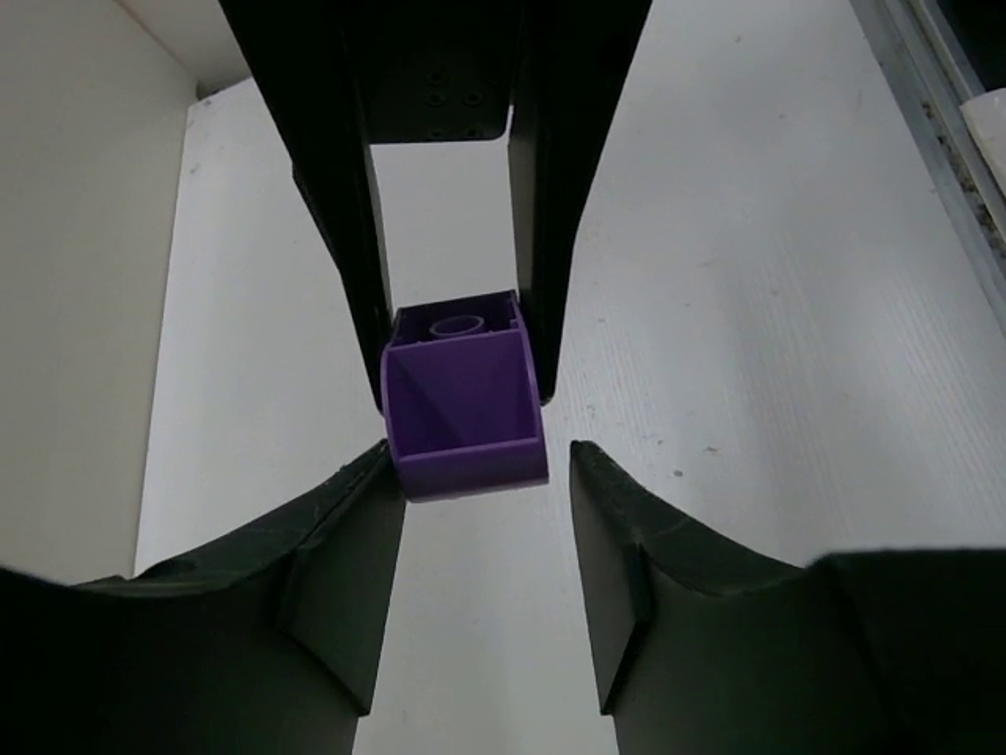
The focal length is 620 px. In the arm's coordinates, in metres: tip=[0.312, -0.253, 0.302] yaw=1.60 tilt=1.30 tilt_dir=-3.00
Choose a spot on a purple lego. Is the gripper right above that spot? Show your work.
Purple lego: at (464, 401)
Going straight down, the gripper lands at: (483, 453)
Gap right in the image ≈ 0.001 m
Gap up in the image ≈ 0.008 m
Image right, in the arm's axes = (cos(yaw), sin(yaw)) = (cos(1.60), sin(1.60)) = (-0.029, 1.000)
Image up, in the arm's axes = (-sin(yaw), cos(yaw)) = (-1.000, -0.029)
Move = gap right · image right + gap up · image up = 0.001 · (-0.029, 1.000) + 0.008 · (-1.000, -0.029) = (-0.008, 0.001) m
New position = tip + move = (0.312, -0.253) + (-0.008, 0.001) = (0.304, -0.252) m
Distance to move = √((-0.008)² + 0.001²) = 0.008 m
Lined up (within 0.02 m)? 0.008 < 0.02, so yes
